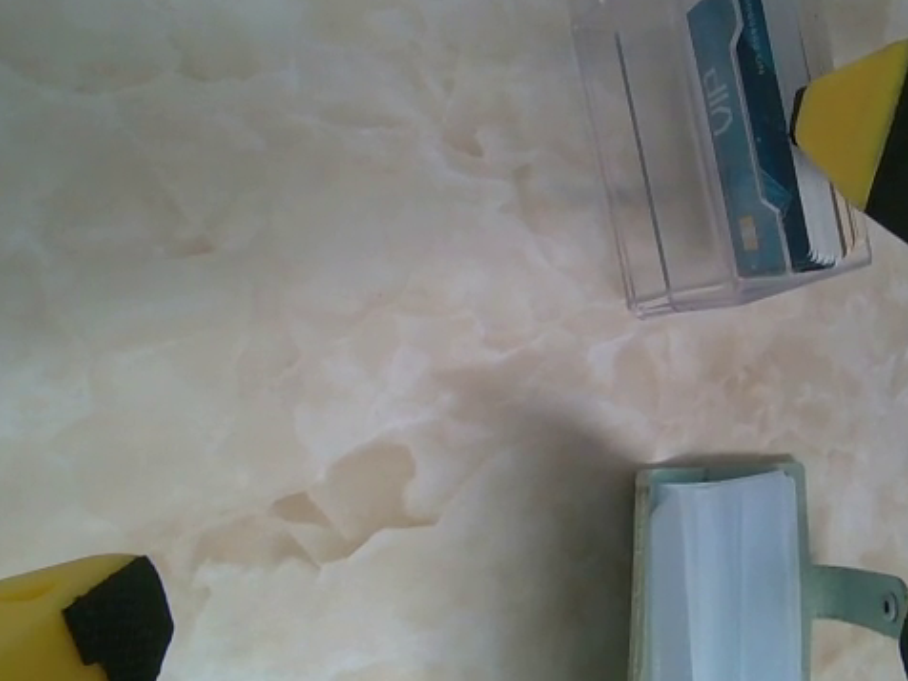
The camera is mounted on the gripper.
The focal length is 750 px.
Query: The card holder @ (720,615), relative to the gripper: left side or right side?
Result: right
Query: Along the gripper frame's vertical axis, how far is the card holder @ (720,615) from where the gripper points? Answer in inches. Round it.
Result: down by 5
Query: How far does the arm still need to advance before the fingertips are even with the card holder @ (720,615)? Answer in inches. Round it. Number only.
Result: 5
